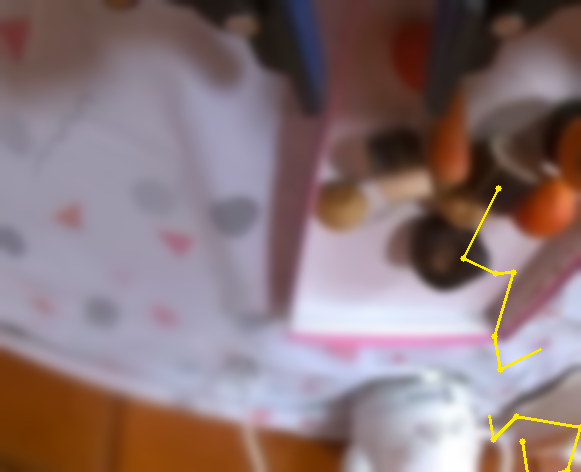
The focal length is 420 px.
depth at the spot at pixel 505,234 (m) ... 0.25
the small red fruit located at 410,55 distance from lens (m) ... 0.15
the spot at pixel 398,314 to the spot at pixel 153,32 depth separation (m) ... 0.16
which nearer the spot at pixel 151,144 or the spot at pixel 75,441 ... spot at pixel 151,144
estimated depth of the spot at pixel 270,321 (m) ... 0.33
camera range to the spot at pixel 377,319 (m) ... 0.32
